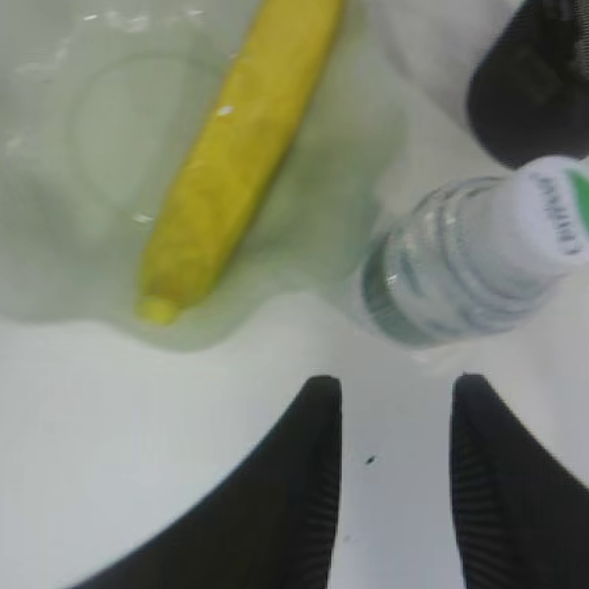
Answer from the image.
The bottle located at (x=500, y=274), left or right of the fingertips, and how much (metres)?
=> right by 0.029 m
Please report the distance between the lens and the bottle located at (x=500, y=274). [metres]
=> 0.180 m
